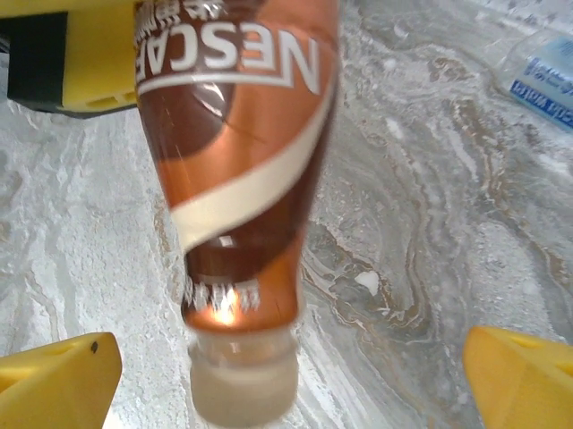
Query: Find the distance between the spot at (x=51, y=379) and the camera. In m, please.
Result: 0.070
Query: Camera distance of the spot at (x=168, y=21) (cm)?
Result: 7.7
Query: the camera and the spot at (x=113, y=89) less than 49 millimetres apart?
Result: no
